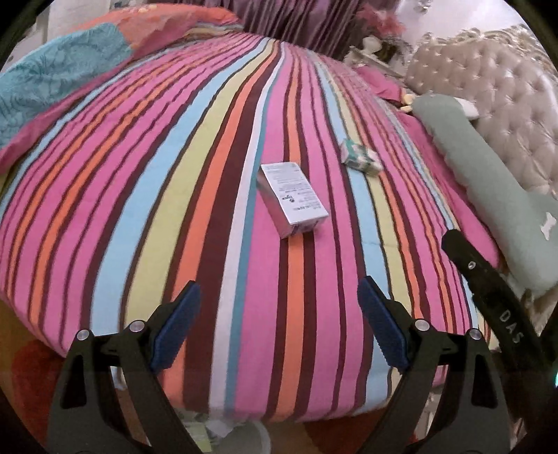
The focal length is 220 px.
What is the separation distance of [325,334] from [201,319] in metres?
0.11

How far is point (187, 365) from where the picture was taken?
0.14 metres

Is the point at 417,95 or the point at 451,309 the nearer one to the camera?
the point at 451,309

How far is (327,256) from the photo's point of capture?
0.23 m

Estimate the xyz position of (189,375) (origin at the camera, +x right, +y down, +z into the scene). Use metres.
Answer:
(-0.073, 0.122, 0.135)

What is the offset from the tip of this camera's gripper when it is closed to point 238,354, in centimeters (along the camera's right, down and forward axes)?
(-3.3, 7.0, 2.3)

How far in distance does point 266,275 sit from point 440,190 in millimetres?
533

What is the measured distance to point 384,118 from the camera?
1.945 feet

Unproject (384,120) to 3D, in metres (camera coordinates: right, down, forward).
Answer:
(0.347, -0.349, 0.579)

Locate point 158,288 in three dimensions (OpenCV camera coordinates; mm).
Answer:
(-103, 53, 159)

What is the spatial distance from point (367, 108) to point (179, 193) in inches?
25.72

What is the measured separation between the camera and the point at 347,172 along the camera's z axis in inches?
12.77

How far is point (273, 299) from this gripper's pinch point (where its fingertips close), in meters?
0.06

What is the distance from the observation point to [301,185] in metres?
0.23

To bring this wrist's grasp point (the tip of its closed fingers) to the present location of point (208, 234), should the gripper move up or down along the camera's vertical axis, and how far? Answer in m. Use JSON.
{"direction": "up", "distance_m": 0.028}

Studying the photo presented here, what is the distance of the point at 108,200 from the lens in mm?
180

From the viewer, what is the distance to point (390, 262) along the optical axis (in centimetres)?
25.4

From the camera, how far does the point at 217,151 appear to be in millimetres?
263

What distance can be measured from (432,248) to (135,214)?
0.43m

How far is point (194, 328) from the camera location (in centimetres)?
15.4

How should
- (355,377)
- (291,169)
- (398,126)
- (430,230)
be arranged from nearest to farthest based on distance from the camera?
(355,377) → (291,169) → (430,230) → (398,126)

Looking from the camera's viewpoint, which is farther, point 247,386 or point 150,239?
point 150,239

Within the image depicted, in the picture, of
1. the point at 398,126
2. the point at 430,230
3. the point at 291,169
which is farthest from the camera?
the point at 398,126

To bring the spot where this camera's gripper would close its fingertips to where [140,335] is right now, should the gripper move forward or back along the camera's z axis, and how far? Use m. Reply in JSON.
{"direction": "back", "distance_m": 0.070}

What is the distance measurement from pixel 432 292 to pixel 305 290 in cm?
21.6

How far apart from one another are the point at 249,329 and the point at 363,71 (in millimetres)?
1452

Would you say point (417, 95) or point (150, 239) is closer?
point (150, 239)
